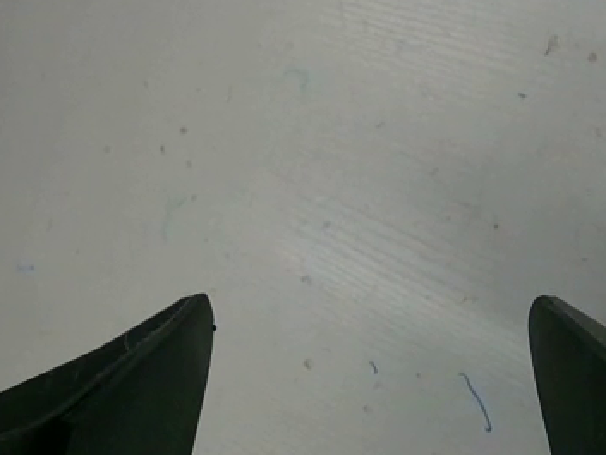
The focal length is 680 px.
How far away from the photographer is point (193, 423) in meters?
0.14

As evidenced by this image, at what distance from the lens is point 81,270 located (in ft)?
1.19

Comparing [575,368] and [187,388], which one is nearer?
[575,368]

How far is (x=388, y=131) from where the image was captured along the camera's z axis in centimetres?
26.8

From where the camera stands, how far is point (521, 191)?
24.0cm

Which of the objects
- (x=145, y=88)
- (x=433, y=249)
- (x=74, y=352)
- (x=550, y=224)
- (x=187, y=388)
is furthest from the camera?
(x=74, y=352)

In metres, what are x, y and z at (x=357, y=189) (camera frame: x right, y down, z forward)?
(0.023, -0.015, 0.276)

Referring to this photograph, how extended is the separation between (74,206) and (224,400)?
13.1cm

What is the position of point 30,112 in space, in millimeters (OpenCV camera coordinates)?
(-146, -62, 381)

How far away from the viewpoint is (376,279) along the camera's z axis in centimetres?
27.2

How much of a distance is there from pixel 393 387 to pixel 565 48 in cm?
14.5

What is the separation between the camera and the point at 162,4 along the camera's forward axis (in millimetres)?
329

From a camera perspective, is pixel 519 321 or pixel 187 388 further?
pixel 519 321

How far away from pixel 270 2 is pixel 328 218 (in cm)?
9.8

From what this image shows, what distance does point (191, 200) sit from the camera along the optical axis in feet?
1.06

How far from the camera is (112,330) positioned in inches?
13.85

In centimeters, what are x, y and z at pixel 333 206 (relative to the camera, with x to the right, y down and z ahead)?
(1.3, -0.8, 28.2)

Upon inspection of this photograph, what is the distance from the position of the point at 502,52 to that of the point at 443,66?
0.075 ft

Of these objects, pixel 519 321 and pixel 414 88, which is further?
pixel 414 88

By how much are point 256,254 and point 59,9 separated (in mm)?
177

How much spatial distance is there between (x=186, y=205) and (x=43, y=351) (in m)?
0.13

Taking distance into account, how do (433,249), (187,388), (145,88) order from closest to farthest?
(187,388) → (433,249) → (145,88)

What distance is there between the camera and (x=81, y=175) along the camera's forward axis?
361 mm
